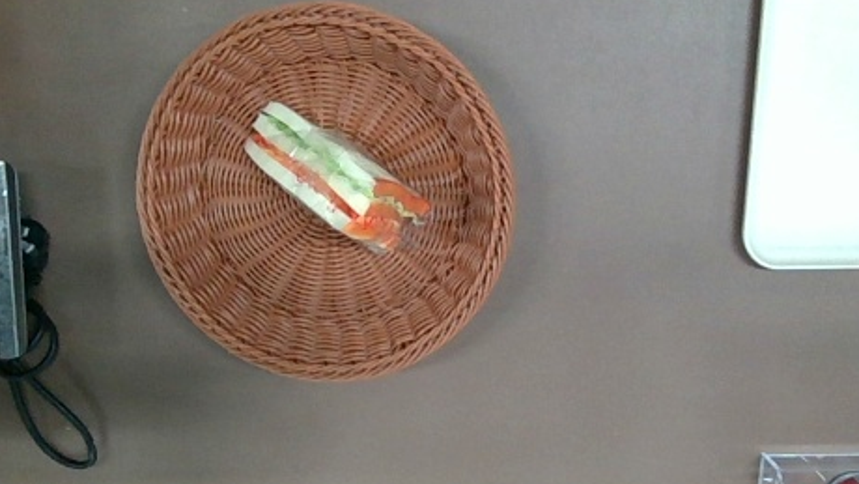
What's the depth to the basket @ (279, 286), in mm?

Roughly 624 millimetres.

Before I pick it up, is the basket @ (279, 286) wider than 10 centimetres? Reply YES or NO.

YES.

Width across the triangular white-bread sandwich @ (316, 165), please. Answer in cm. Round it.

Roughly 5 centimetres.

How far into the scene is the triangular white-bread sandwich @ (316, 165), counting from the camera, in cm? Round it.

Roughly 52 centimetres.

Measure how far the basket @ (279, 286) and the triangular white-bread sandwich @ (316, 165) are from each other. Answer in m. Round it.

Roughly 0.15 metres.

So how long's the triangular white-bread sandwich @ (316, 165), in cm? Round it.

Roughly 14 centimetres.

